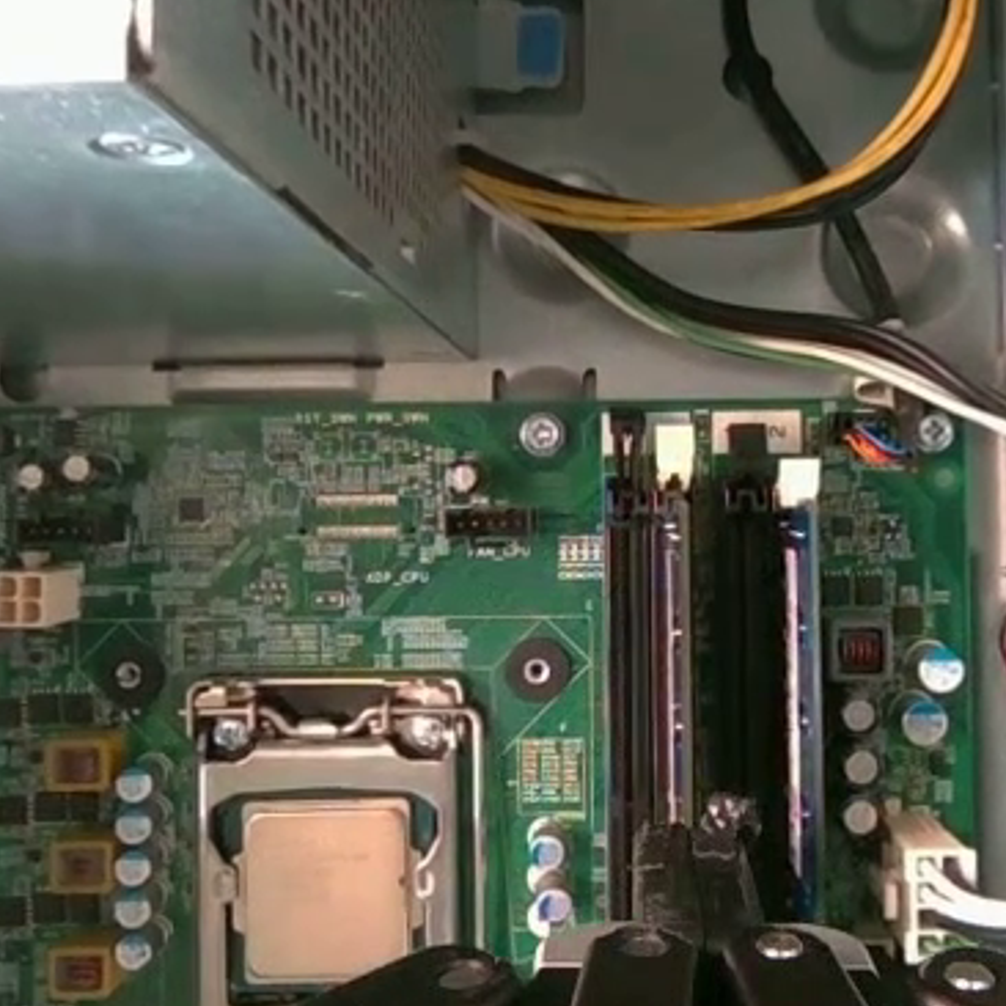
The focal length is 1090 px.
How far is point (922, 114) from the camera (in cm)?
16.5
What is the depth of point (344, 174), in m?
0.11
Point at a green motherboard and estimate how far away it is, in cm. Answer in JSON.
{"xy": [298, 540], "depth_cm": 20.0}
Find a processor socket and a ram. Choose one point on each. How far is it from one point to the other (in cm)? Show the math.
Processor socket: pixel (325, 883), depth ≈ 19.2 cm
Ram: pixel (798, 641), depth ≈ 18.3 cm
Gap across the image ≈ 9.4 cm
Depth gap = 19.2 - 18.3 = 0.9 cm
Total distance = sqrt(gap across the image^2 + depth gap^2) = sqrt(9.4^2 + 0.9^2) = 9.4 cm
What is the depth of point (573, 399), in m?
0.20
